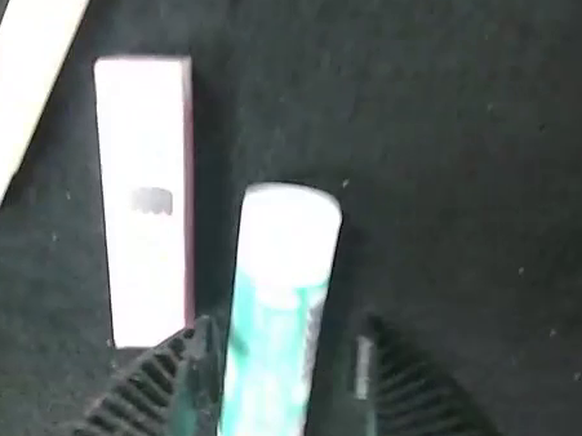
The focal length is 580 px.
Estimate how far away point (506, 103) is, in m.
0.12
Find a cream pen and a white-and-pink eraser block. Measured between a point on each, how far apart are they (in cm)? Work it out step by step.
Cream pen: at (20, 87), depth ≈ 12.0 cm
White-and-pink eraser block: at (145, 195), depth ≈ 11.9 cm
Gap across the image ≈ 3.4 cm
Depth gap = 12.0 - 11.9 = 0.1 cm
Total distance = sqrt(gap across the image^2 + depth gap^2) = sqrt(3.4^2 + 0.1^2) = 3.4 cm
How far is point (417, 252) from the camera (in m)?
0.14
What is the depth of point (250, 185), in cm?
13.3
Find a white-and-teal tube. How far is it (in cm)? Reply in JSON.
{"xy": [271, 346], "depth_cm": 12.8}
